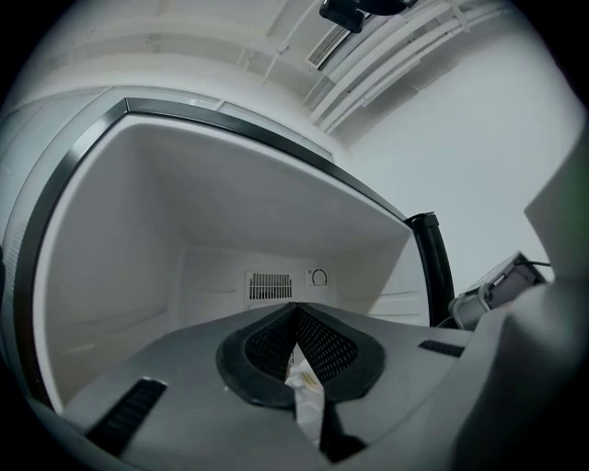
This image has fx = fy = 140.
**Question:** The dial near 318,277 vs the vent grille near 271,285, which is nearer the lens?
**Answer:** the vent grille

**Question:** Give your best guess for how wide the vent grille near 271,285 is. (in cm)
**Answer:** about 5.0 cm

